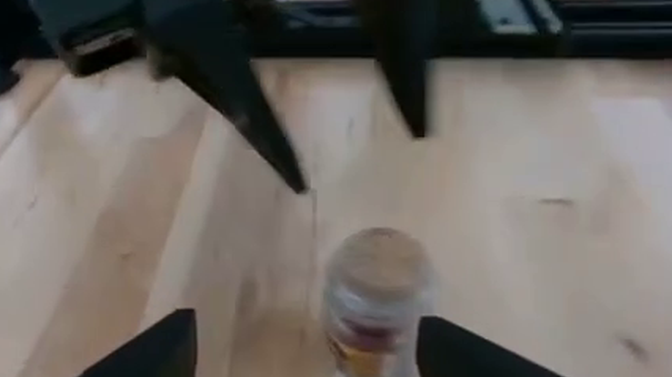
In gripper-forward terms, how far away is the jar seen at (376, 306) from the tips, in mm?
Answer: about 62 mm
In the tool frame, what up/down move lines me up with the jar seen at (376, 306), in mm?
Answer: down 25 mm
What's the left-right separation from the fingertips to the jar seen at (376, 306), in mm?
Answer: right 28 mm
